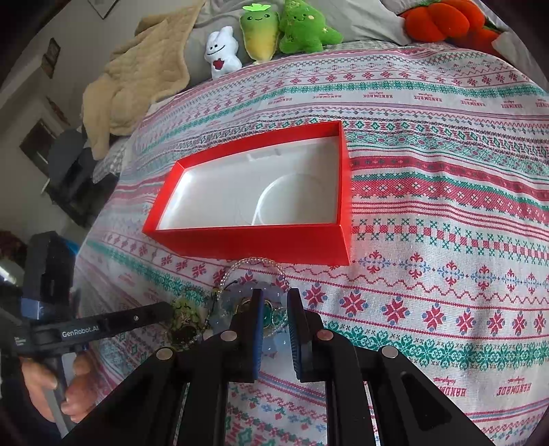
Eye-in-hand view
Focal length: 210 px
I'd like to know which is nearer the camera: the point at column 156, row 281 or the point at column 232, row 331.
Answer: Going with the point at column 232, row 331.
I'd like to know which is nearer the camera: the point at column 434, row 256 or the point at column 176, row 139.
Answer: Going with the point at column 434, row 256.
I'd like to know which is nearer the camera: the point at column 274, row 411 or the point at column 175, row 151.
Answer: Going with the point at column 274, row 411.
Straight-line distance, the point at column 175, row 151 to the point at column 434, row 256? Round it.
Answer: Around 0.38 meters, point to point.
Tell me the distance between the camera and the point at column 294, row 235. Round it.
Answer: About 0.12 meters from the camera.
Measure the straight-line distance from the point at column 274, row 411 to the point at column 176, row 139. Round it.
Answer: About 0.47 meters apart.
